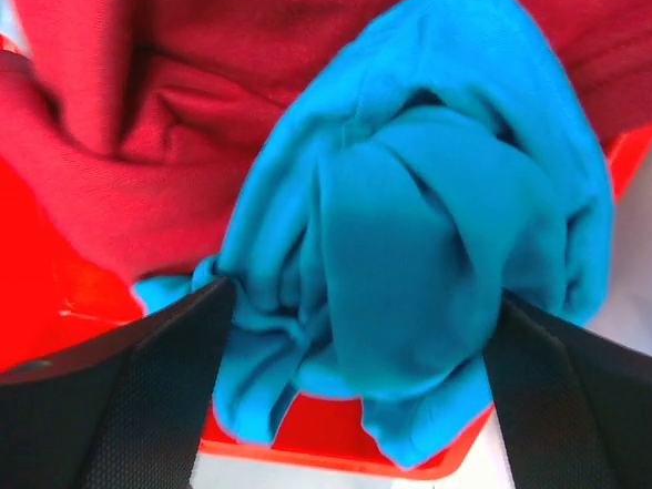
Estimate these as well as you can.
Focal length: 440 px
The teal cloth at x=433, y=177 lies to the gripper's right.
Looking through the camera, the teal cloth at x=433, y=177 is about 111 millimeters away.
